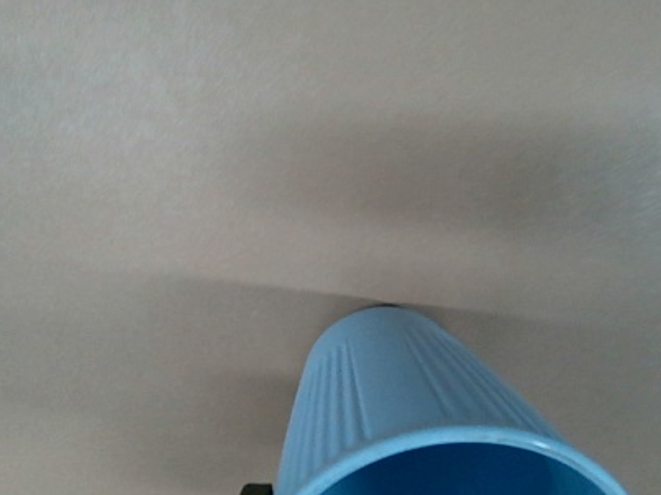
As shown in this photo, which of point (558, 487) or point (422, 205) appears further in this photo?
point (422, 205)

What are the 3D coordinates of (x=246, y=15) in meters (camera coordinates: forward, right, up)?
(0.203, -0.026, 0.071)

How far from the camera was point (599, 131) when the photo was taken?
8.26 inches

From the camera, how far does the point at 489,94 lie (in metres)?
0.207

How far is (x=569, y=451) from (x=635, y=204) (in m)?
0.127

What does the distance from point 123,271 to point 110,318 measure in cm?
1.8

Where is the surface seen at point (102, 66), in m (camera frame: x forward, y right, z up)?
(0.205, -0.073, 0.057)

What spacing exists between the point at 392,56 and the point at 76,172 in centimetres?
10.9

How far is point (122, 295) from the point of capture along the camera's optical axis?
0.218 metres

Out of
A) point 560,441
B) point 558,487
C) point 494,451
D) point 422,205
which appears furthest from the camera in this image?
point 422,205

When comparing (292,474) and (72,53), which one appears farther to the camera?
(72,53)

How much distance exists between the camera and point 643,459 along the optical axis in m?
0.229

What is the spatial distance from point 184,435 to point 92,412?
3.5cm

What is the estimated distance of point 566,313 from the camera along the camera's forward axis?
0.721ft

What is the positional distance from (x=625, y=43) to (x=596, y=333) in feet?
0.309

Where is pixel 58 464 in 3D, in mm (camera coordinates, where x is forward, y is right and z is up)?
(228, -102, -82)

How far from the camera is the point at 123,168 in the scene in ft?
0.690

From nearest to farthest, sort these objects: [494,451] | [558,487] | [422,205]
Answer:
[558,487] < [494,451] < [422,205]

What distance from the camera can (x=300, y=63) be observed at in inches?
8.09

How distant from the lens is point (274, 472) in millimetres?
229

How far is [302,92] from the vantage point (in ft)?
0.679

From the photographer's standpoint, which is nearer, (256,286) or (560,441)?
(560,441)
